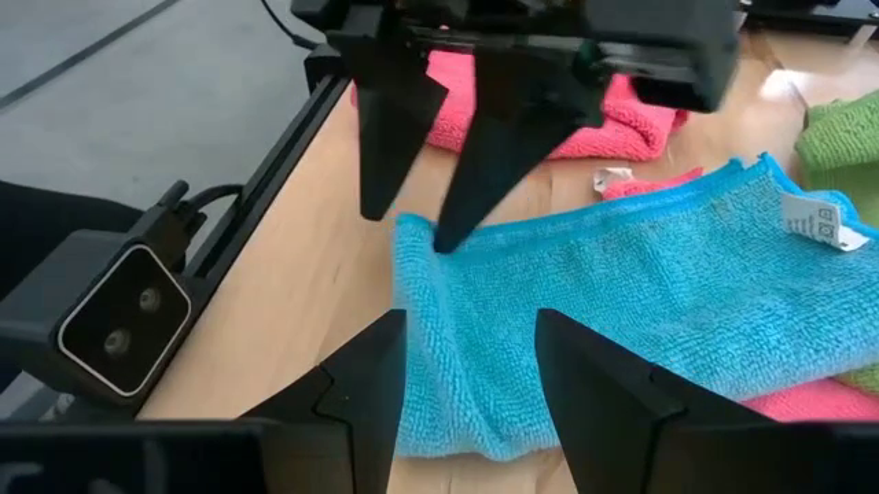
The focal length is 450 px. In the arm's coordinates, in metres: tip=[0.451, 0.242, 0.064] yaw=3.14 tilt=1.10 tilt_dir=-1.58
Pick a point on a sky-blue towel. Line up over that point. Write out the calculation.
Sky-blue towel: pixel (604, 316)
Spot straight below the gripper: (465, 415)
Error right in the picture ≈ 0.061 m
Error up in the picture ≈ 0.046 m
Picture right, in the arm's axes = (cos(yaw), sin(yaw)) = (cos(3.14), sin(3.14)) = (-1.000, 0.002)
Picture up, in the arm's axes = (-sin(yaw), cos(yaw)) = (-0.002, -1.000)
Move = error right · picture right + error up · picture up = 0.061 · (-1.000, 0.002) + 0.046 · (-0.002, -1.000) = (-0.061, -0.046) m
New position = tip + move = (0.451, 0.242) + (-0.061, -0.046) = (0.390, 0.196) m
Distance to move = √((-0.061)² + (-0.046)²) = 0.076 m
Already lined up (within 0.02 m)? 0.076 ≥ 0.02, so no
